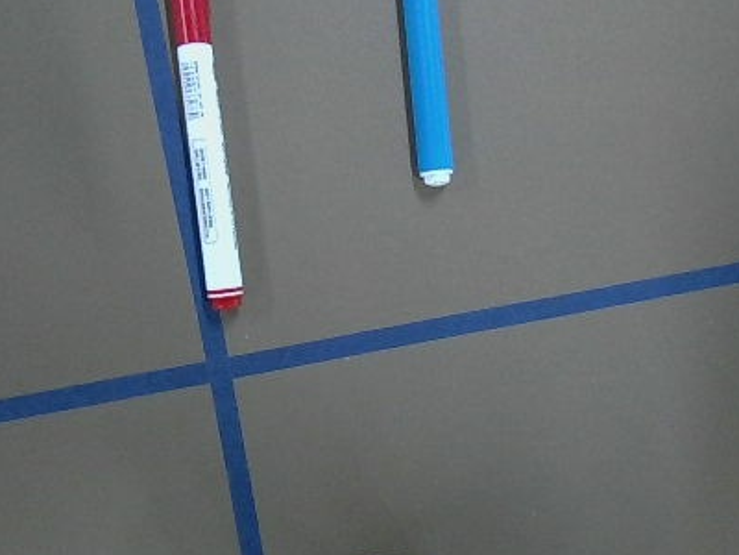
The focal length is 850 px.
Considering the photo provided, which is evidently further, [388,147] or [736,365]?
[736,365]

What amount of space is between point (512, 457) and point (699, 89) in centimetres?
19.6

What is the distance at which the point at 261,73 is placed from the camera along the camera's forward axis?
0.378 metres

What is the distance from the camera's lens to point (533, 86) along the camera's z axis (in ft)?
1.309

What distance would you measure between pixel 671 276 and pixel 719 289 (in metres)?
0.026

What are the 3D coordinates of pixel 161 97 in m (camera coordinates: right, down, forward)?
(-0.090, -0.078, 0.371)

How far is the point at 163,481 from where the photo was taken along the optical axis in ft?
1.226

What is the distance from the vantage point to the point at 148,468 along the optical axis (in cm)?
37.3

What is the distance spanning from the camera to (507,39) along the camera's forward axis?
39.6 cm

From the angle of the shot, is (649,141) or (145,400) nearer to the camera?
(145,400)

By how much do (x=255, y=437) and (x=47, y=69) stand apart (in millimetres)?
183

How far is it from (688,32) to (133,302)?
0.286 m

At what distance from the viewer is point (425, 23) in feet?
1.240

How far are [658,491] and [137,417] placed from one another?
24.9 centimetres

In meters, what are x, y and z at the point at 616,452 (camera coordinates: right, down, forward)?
(0.118, 0.084, 0.410)

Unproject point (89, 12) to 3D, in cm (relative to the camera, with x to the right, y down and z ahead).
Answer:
(-12.0, -11.3, 36.6)

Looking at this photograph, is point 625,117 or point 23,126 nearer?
point 23,126

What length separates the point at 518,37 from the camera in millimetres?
397

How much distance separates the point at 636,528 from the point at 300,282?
202 mm

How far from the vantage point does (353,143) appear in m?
0.385

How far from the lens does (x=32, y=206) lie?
36.3 centimetres
